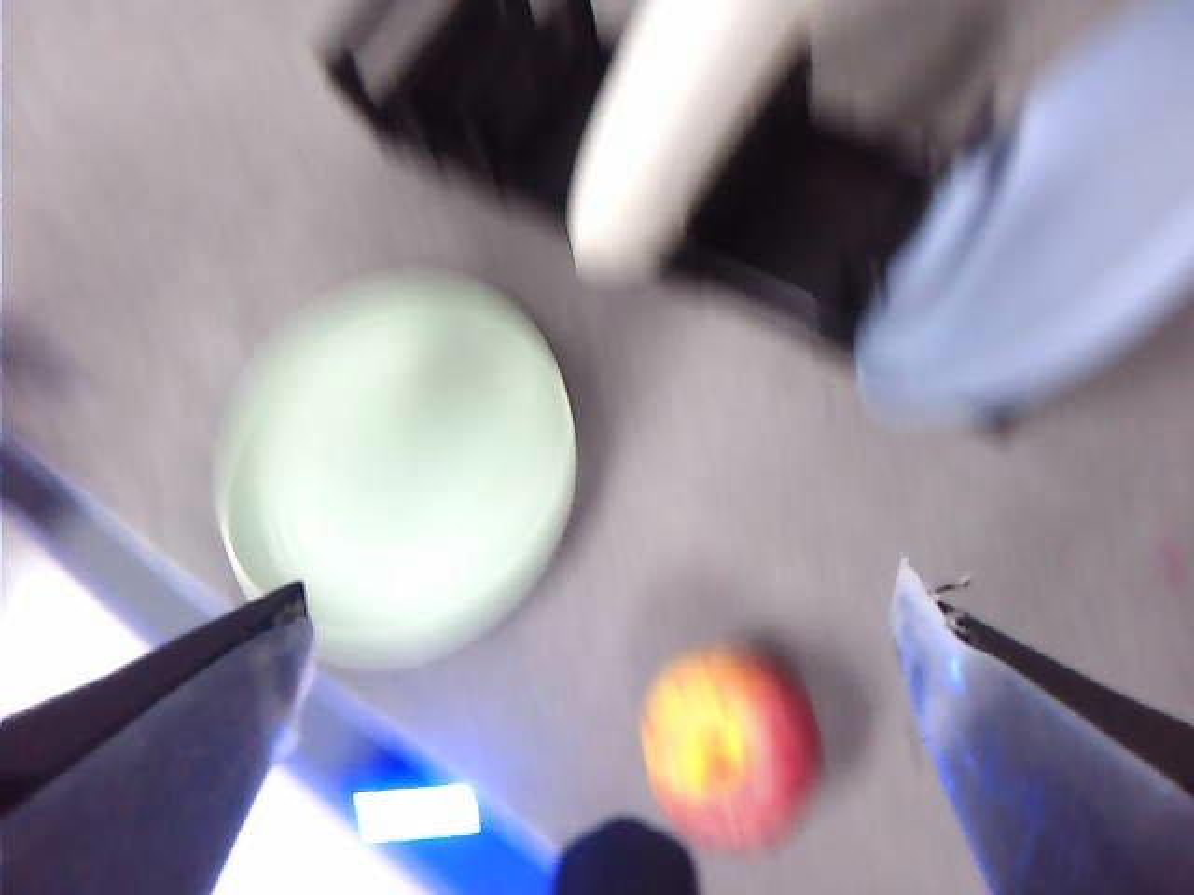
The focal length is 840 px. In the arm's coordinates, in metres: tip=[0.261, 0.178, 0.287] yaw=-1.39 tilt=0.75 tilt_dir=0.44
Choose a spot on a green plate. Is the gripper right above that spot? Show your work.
Green plate: at (396, 457)
Spot straight below the gripper: (735, 700)
Offset right in the image ≈ -0.179 m
Offset up in the image ≈ 0.127 m
Image right, in the arm's axes = (cos(yaw), sin(yaw)) = (cos(-1.39), sin(-1.39)) = (0.180, -0.984)
Image up, in the arm's axes = (-sin(yaw), cos(yaw)) = (0.984, 0.180)
Move = offset right × image right + offset up × image up = -0.179 × (0.180, -0.984) + 0.127 × (0.984, 0.180) = (0.093, 0.199) m
New position = tip + move = (0.261, 0.178) + (0.093, 0.199) = (0.354, 0.377) m
Distance to move = √(0.093² + 0.199²) = 0.220 m
Lined up (within 0.02 m)? 0.220 ≥ 0.02, so no
